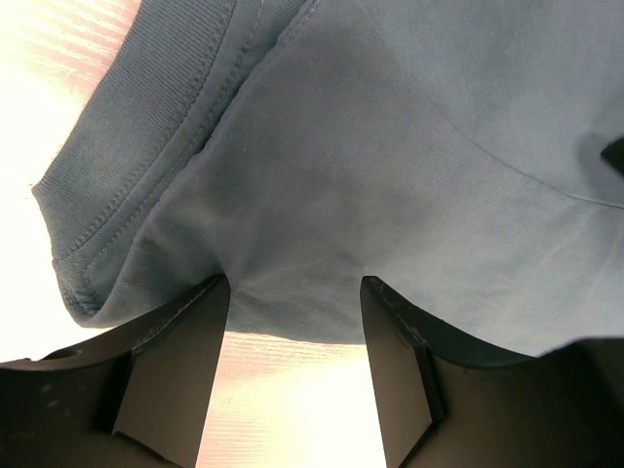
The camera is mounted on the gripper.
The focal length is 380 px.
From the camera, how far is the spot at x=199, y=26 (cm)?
10.2 centimetres from the camera.
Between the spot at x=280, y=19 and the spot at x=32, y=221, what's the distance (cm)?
Best guess: 9.8 centimetres.
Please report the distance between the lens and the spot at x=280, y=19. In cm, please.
Maybe 10.7 centimetres.
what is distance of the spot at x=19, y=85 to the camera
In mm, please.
I'd say 100 millimetres.
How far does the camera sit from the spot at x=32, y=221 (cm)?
Roughly 11.9 centimetres.
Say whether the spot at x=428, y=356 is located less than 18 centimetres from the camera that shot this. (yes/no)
yes
